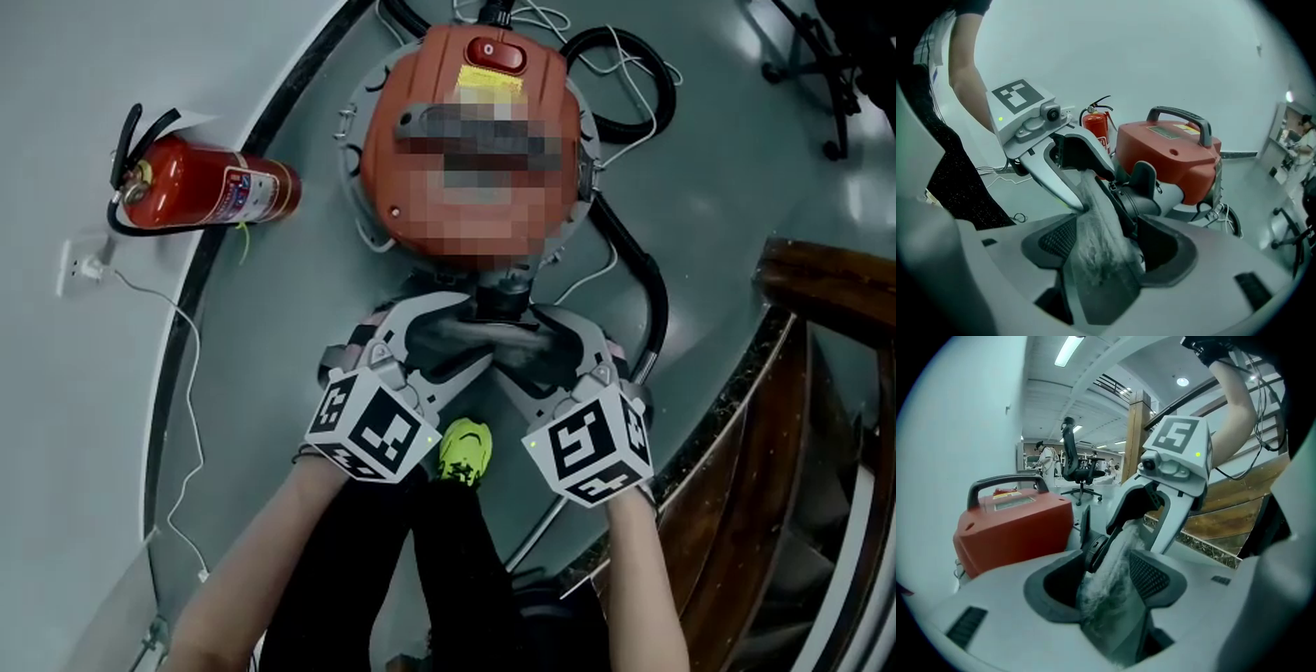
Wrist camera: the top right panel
Please tell me the depth of the surface at (1165, 108) as seen from the camera.
A: 16.0 cm B: 10.7 cm
A
Estimate how far from the lens the black ribbed collar seen at (1126, 200) is.
A: 6.1 cm B: 1.8 cm C: 3.3 cm D: 11.2 cm
D
Calculate the distance from the black ribbed collar seen at (1126, 200) to the surface at (1035, 150).
A: 6.1 cm B: 12.1 cm
B
